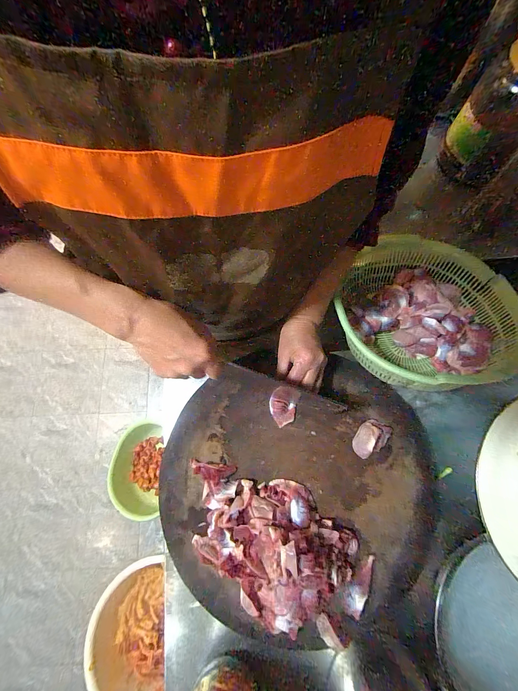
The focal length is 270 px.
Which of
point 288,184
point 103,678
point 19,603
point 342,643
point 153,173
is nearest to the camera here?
point 153,173

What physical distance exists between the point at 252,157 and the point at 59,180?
11.9 centimetres

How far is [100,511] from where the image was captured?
3.690ft

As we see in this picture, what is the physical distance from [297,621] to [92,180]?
48.8cm

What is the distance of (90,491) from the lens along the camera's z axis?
3.714 ft

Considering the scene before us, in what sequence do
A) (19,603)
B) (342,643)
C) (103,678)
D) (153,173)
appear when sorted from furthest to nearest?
(19,603) > (103,678) > (342,643) > (153,173)

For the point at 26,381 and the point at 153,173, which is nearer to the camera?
the point at 153,173

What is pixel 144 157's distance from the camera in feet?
0.53

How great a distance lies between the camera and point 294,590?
33.3 cm

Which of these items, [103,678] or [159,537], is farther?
[159,537]

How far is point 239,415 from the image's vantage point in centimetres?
42.4

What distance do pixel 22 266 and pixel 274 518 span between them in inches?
15.71

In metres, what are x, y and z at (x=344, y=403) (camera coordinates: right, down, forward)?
(0.132, 0.090, 0.423)

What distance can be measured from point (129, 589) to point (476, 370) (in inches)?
41.58

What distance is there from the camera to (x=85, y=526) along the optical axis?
1.10 metres

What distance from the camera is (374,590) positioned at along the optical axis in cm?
36.2

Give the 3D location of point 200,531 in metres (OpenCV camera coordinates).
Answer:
(-0.082, 0.259, 0.382)

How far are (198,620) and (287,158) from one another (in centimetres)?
61.4

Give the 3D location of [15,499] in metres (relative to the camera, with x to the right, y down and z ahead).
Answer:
(-1.006, 0.637, 1.131)

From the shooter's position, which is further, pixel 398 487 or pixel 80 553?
pixel 80 553

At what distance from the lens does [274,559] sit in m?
0.32

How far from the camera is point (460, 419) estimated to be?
404mm

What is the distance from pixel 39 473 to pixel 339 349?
1.40m
